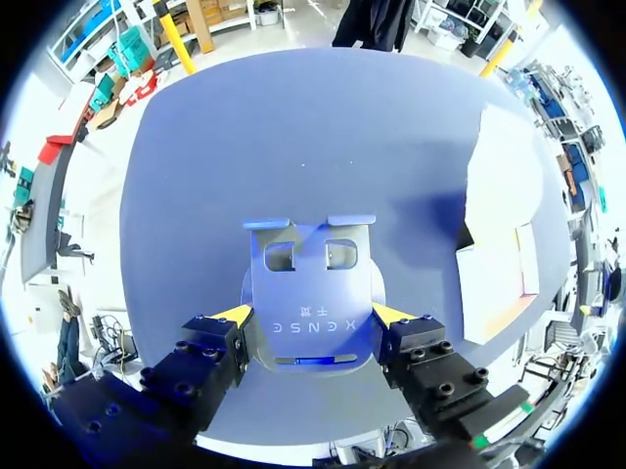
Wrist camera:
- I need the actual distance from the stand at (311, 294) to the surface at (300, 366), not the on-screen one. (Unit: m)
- around 0.044 m
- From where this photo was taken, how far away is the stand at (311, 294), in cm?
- around 9.6 cm
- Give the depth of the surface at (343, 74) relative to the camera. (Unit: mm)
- around 287 mm
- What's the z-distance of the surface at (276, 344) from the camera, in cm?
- around 9.4 cm
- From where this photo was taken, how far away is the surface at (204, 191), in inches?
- around 9.5 in
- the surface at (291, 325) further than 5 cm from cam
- yes
